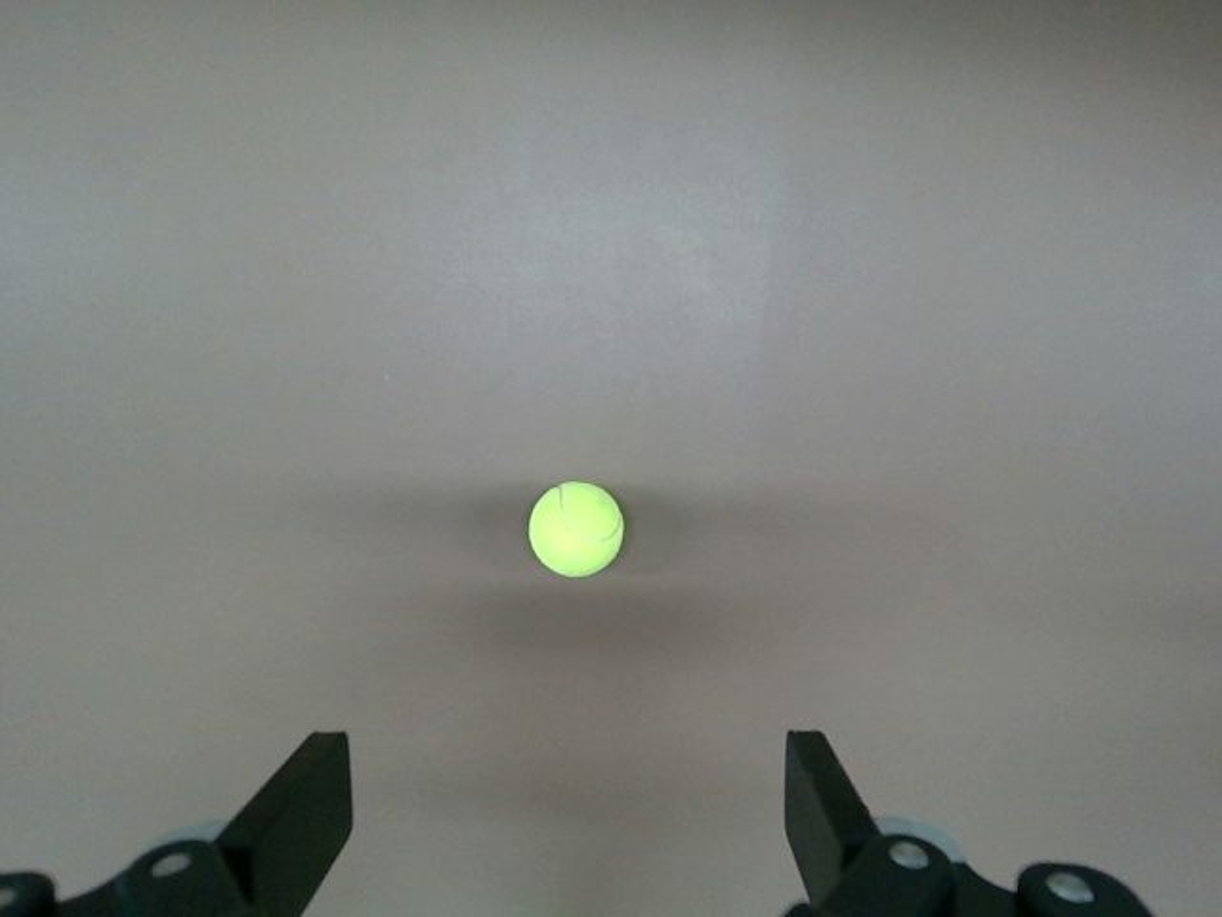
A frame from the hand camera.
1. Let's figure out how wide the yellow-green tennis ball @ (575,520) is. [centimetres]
6.0cm
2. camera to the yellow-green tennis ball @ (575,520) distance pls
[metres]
0.464m
